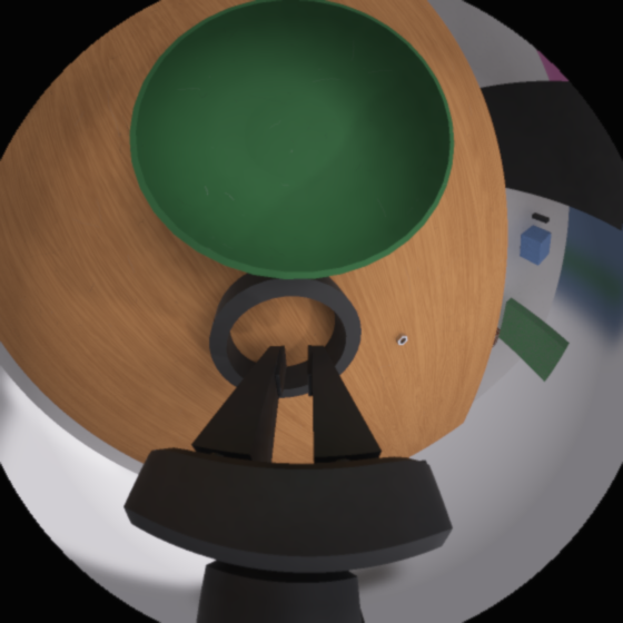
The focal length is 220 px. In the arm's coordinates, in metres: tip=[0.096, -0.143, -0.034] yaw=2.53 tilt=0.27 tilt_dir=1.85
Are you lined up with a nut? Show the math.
Nut: pixel (401, 338)
Going straight down, the gripper lands at: (291, 332)
Offset right in the image ≈ 0.094 m
Offset up in the image ≈ -0.023 m
Image right, in the arm's axes = (cos(yaw), sin(yaw)) = (cos(2.53), sin(2.53)) = (-0.819, 0.574)
Image up, in the arm's axes = (-sin(yaw), cos(yaw)) = (-0.574, -0.819)
Move = offset right × image right + offset up × image up = 0.094 × (-0.819, 0.574) + (-0.023) × (-0.574, -0.819) = (-0.064, 0.073) m
Target = tip + move = (0.096, -0.143) + (-0.064, 0.073) = (0.032, -0.070) m
Length of the move = √((-0.064)² + 0.073²) = 0.097 m
Lined up (within 0.02 m)? 0.097 ≥ 0.02, so no
